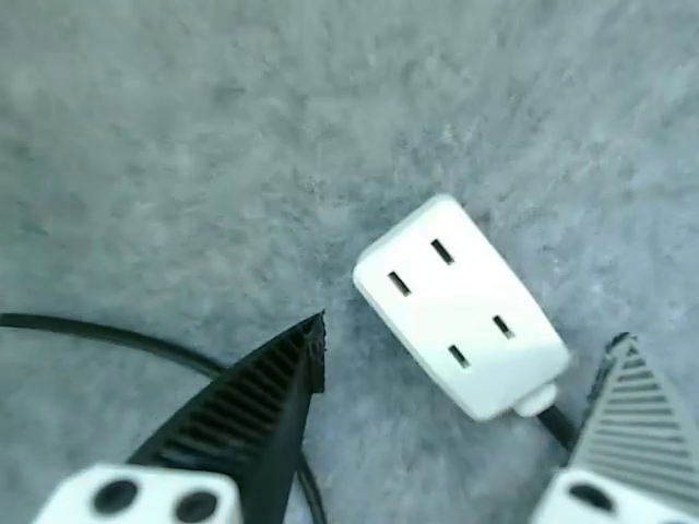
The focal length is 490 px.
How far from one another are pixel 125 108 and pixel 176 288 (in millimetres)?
53

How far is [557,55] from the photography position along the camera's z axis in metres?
0.12

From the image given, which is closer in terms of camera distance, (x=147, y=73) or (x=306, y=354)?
(x=306, y=354)

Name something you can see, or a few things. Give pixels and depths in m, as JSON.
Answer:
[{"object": "white outlet socket", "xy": [454, 301], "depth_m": 0.115}]

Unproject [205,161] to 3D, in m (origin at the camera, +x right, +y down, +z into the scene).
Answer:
(-0.040, -0.029, 0.138)

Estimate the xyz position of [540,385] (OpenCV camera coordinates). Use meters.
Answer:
(0.047, 0.030, 0.122)

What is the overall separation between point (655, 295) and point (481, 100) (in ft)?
0.21

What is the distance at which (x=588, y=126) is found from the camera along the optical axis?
12.2 cm

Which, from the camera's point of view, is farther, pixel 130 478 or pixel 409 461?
pixel 409 461

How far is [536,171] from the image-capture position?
0.12 meters

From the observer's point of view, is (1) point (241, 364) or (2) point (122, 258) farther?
(2) point (122, 258)

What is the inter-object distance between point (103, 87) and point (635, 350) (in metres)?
0.15

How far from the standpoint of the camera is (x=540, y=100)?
123mm

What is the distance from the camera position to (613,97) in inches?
4.73

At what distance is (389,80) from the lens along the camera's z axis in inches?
5.03

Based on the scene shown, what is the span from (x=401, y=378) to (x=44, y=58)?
137mm

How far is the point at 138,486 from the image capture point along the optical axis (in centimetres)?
7.4

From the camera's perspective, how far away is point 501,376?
118 millimetres
